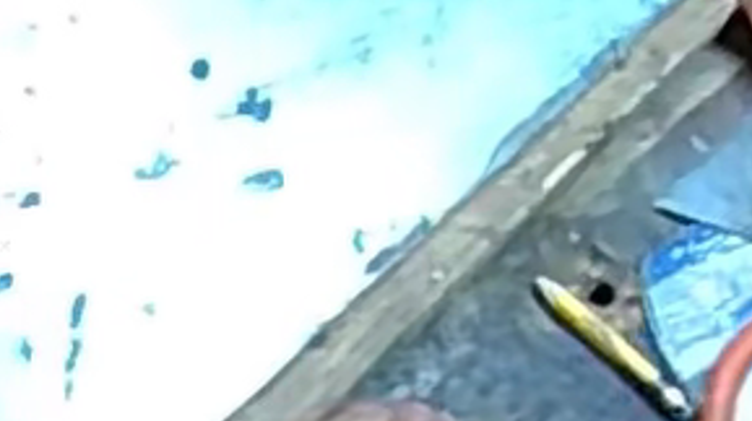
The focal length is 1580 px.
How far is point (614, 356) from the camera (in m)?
0.49
